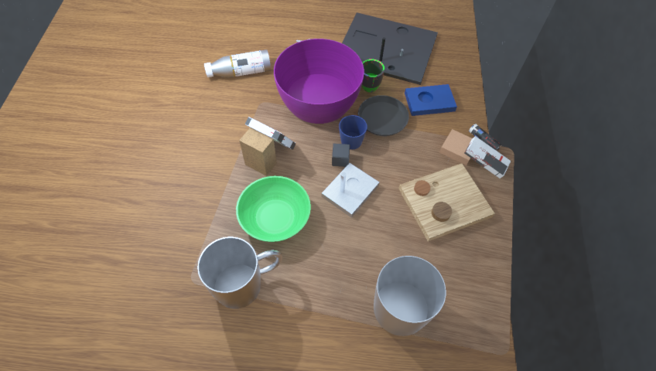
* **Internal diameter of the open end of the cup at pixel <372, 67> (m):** 0.046 m
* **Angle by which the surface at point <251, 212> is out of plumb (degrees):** 49 deg
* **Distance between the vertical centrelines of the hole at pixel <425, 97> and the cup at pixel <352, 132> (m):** 0.197 m
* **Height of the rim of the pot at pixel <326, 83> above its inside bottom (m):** 0.084 m
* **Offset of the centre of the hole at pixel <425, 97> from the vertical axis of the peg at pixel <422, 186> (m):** 0.236 m
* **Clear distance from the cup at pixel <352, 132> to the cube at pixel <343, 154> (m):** 0.006 m
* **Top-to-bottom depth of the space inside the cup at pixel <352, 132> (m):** 0.046 m
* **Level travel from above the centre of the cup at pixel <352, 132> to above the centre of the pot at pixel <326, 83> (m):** 0.135 m
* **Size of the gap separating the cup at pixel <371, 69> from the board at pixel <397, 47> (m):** 0.024 m
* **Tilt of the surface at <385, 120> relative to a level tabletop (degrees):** 0 deg
